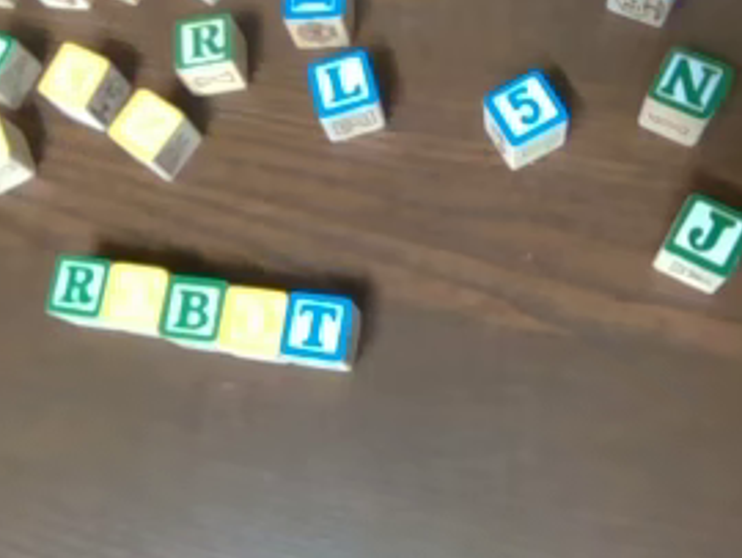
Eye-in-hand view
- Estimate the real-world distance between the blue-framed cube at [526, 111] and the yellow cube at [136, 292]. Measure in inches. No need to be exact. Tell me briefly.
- Around 8 inches, point to point.
